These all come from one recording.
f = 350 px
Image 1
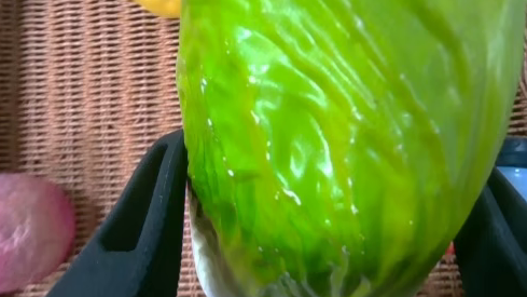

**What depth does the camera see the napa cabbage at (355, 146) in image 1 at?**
2.6 inches.

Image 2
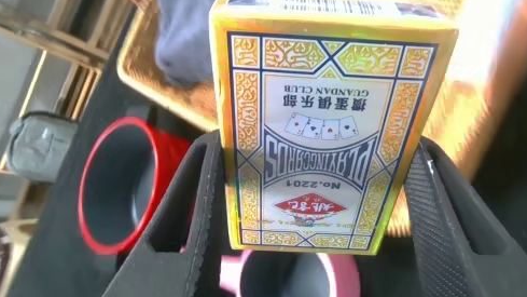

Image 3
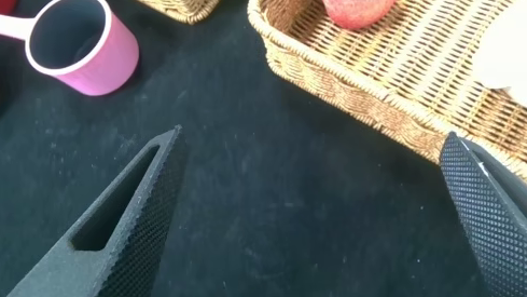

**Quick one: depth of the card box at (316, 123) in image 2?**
4.5 inches.

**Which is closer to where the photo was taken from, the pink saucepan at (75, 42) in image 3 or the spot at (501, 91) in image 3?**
The spot at (501, 91) in image 3.

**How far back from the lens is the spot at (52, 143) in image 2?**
56.3 inches.

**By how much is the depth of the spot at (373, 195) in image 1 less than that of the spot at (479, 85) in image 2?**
5.1 inches.

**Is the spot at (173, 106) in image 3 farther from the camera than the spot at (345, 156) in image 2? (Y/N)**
Y.

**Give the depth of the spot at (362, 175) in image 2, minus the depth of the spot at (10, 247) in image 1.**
-2.8 inches.

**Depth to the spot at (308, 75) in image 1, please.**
2.6 inches.

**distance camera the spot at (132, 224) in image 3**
3.3 inches.

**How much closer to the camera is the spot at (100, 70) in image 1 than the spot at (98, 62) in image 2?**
61.5 inches.

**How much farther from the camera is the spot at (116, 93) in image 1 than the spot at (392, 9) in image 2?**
6.7 inches.

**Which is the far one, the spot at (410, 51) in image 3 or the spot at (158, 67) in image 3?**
The spot at (158, 67) in image 3.

